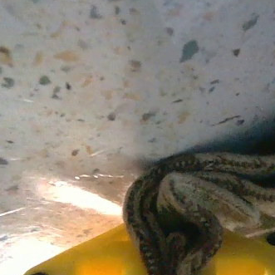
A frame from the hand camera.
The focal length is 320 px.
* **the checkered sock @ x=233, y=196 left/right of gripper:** Right
